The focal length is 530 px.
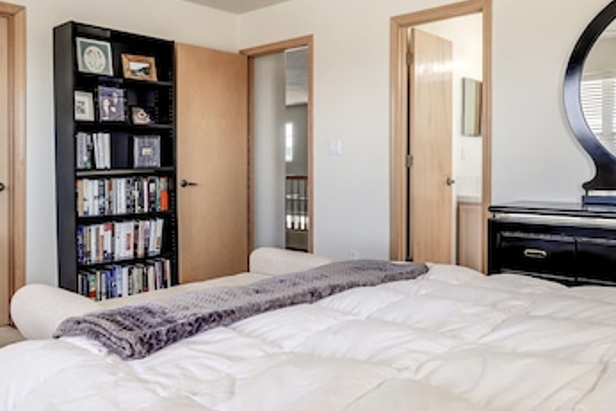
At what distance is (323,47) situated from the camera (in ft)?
14.1

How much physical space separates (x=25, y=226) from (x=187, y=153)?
4.27 feet

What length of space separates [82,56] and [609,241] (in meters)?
3.45

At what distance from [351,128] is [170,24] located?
1798 mm

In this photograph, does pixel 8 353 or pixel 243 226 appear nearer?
pixel 8 353

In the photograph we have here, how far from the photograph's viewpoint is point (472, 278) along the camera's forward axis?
2104 mm

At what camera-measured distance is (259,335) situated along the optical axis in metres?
1.46

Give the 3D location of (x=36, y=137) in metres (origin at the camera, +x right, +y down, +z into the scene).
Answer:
(-1.91, -0.48, 3.70)

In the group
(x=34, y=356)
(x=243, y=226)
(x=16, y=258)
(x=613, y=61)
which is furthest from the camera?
(x=243, y=226)

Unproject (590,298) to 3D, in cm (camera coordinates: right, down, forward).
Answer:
(92, 30, 177)

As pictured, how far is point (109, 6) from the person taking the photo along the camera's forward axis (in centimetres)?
401

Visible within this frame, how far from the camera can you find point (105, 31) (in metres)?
3.75

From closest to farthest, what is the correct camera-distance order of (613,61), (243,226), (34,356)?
(34,356)
(613,61)
(243,226)

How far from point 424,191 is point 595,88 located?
1.46 m

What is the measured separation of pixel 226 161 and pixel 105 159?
1.08 meters

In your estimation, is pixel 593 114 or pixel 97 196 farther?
pixel 97 196

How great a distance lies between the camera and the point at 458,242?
15.6 feet

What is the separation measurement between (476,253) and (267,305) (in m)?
3.36

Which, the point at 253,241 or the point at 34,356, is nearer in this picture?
the point at 34,356

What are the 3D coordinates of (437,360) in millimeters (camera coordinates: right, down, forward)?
(285, 340, 1207)

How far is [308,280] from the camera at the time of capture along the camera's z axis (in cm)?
196

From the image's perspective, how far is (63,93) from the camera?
367 cm

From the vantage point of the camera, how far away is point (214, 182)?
4570 millimetres
